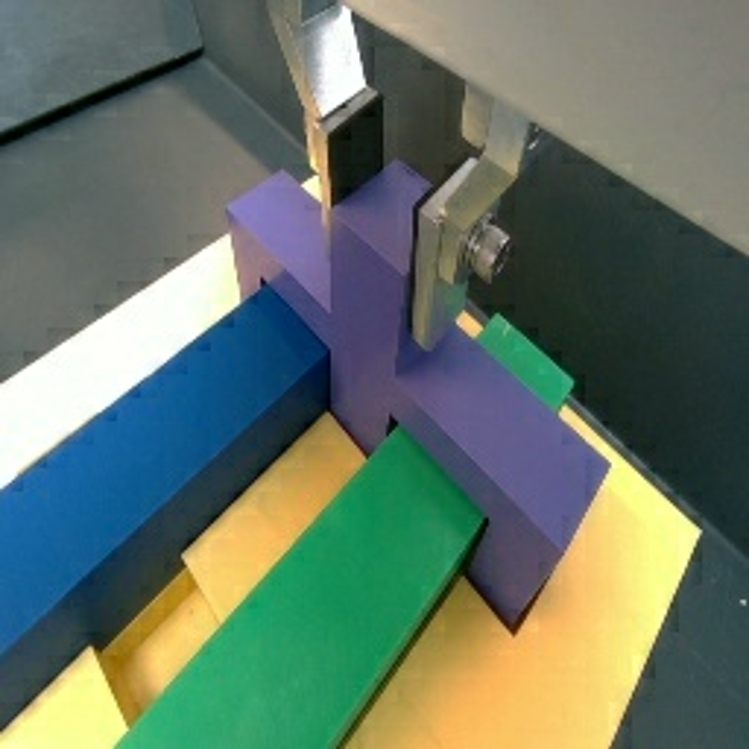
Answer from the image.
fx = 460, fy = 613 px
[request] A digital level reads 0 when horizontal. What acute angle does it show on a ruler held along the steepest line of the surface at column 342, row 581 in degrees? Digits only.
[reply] 0
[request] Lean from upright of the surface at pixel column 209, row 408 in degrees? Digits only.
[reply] 89
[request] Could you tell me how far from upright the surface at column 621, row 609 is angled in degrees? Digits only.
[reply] 88
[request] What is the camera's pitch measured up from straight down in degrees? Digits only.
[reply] 37
